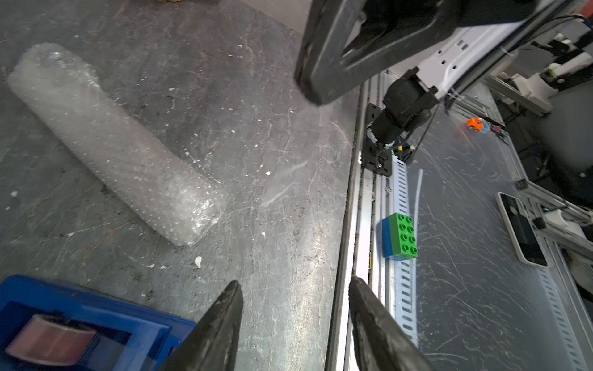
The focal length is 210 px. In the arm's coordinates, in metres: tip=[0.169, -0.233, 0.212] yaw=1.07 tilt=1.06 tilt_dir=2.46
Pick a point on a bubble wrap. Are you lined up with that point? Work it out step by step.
Bubble wrap: pixel (111, 141)
Spot straight below the gripper: (248, 310)
Error right in the image ~ -0.178 m
Error up in the image ~ 0.152 m
Image right, in the arm's axes = (cos(yaw), sin(yaw)) = (cos(1.07), sin(1.07)) = (0.480, 0.877)
Image up, in the arm's axes = (-sin(yaw), cos(yaw)) = (-0.877, 0.480)
Move = error right * image right + error up * image up = -0.178 * (0.480, 0.877) + 0.152 * (-0.877, 0.480) = (-0.219, -0.083) m
Goal = tip + move = (0.169, -0.233) + (-0.219, -0.083) = (-0.050, -0.316) m
Length of the move = sqrt((-0.219)**2 + (-0.083)**2) = 0.234 m
Lined up (within 0.02 m)? 0.234 >= 0.02, so no
